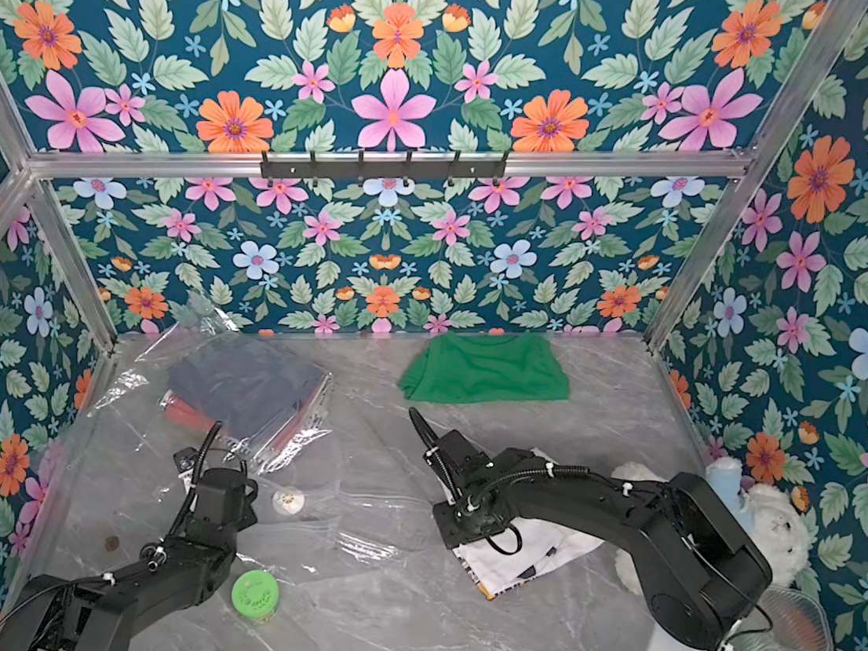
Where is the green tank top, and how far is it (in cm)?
(452, 373), 113.1 cm
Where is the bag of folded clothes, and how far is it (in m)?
(267, 396), 1.024 m
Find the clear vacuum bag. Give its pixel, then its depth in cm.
(358, 505), 90.3 cm
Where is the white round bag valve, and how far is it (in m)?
(287, 502), 0.964 m
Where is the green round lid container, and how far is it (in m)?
(255, 591), 0.836 m
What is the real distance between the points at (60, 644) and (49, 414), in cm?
67.6
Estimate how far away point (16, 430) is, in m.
0.96
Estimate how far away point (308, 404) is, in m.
1.04
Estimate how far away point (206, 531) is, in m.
0.72
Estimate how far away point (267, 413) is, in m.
0.99
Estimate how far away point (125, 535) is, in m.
0.94
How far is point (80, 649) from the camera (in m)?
0.45
